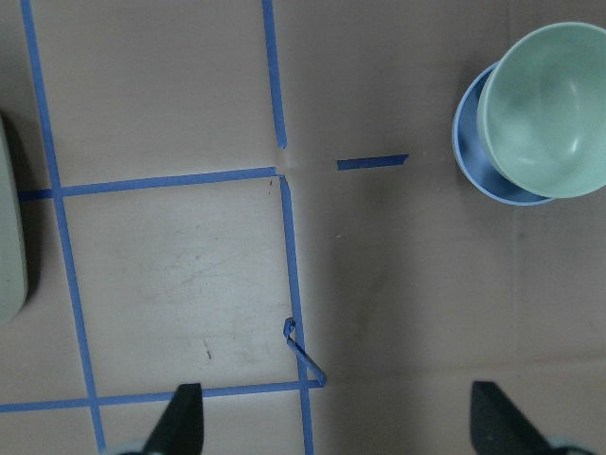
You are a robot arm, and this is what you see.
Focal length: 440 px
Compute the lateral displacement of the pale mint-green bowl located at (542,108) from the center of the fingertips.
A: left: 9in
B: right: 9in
B
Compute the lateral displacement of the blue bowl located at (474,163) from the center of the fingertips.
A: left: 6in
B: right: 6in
B
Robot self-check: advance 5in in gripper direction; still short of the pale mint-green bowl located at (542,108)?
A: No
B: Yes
B
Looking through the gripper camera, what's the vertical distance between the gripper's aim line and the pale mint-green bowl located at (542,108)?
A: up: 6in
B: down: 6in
A
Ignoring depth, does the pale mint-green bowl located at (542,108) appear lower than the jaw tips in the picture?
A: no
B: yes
A
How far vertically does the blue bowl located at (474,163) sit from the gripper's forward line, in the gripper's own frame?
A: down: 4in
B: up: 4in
B
